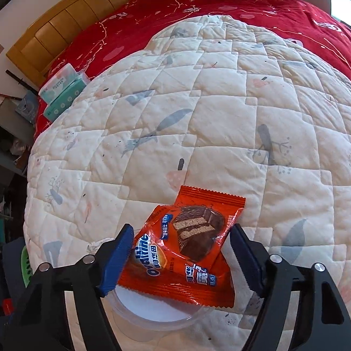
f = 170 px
direct distance the orange snack wrapper at (183, 251)–the white quilt at (208, 121) - 14.5cm
foreground pick, the spot at (148, 50) vs the white quilt at (208, 121) - the white quilt at (208, 121)
which farther the spot at (248, 240) or the spot at (279, 159) - the spot at (279, 159)
camera range to the orange snack wrapper at (183, 251) - 9.5cm
closer to camera (the spot at (242, 210) vs the spot at (50, 181)) - the spot at (242, 210)
measured depth of the spot at (291, 220) - 11.4cm
the spot at (243, 126) distance from viewpoint - 16.9cm
